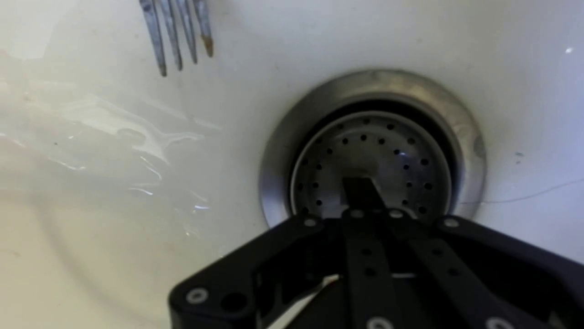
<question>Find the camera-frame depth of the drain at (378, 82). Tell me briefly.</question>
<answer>About 15.0 centimeters.</answer>
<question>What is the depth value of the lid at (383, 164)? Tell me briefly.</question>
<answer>About 16.5 centimeters from the camera.</answer>
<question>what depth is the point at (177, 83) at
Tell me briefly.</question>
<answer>Roughly 14.8 centimeters.</answer>
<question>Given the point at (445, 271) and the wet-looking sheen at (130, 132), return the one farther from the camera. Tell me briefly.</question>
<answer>The wet-looking sheen at (130, 132) is more distant.</answer>
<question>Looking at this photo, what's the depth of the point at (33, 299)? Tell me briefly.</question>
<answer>Approximately 17.8 centimeters.</answer>
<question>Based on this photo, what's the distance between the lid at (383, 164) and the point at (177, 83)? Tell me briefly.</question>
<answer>I'd say 10.4 centimeters.</answer>
